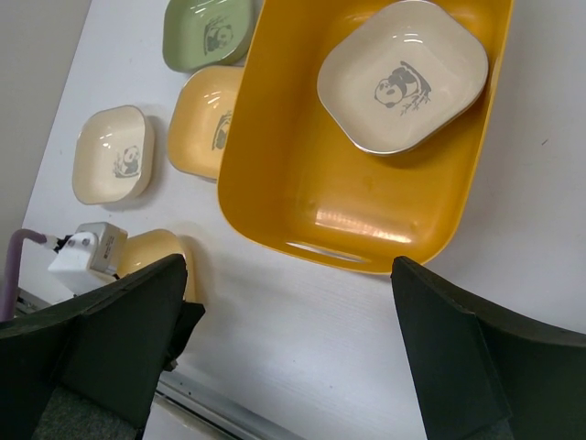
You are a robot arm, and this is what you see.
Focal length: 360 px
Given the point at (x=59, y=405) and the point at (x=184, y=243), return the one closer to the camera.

point at (x=59, y=405)

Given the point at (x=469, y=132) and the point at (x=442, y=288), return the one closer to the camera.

point at (x=442, y=288)

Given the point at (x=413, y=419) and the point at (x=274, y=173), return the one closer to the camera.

point at (x=413, y=419)

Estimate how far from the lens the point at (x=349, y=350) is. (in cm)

36.5

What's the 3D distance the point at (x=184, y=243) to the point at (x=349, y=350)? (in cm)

25.0

